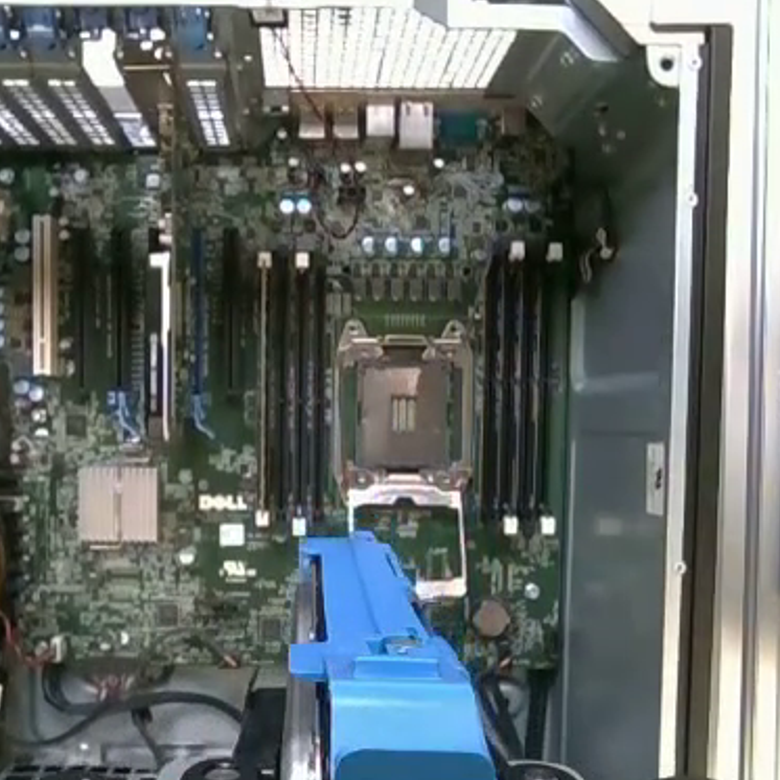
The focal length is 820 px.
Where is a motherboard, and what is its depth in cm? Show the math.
Pixel: (249, 375)
Endpoints: (278, 130), (278, 659)
Size in the image = 659 - 130 = 529 px
Real size ~ 29.4 cm
Distance from the camera = focal length * real size / size in the image = 820 * 29.4 / 529 = 45.6 cm
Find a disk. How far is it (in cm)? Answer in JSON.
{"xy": [302, 764], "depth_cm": 10.7}
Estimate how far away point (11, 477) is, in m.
0.46
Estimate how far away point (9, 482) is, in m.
0.46
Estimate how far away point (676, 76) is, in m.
0.30
